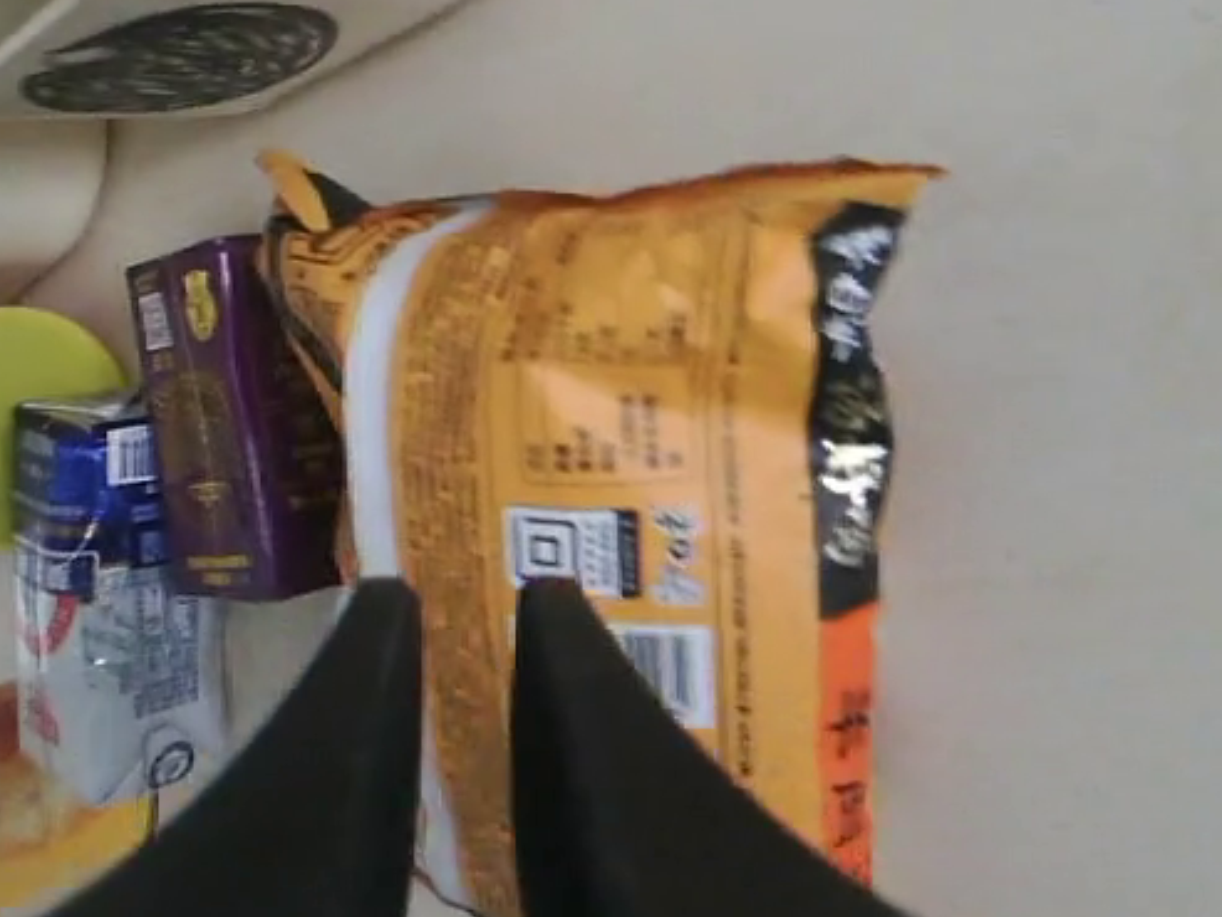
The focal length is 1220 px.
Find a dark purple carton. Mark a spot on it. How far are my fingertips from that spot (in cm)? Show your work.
Where the fingertips would meet: at (466, 662), depth ≈ 12.0 cm
Dark purple carton: at (246, 439), depth ≈ 28.5 cm
Ahead = object depth − fingertip depth = 28.5 − 12.0 = 16.5 cm
Right of the fingertips ≈ -5.2 cm
Down from the fingertips ≈ -0.8 cm
Distance = √(ahead² + right² + down²) = √(16.5² + (-5.2)² + (-0.8)²) = 17.3 cm
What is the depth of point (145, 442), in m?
0.330
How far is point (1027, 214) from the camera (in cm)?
18.7
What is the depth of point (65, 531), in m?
0.334
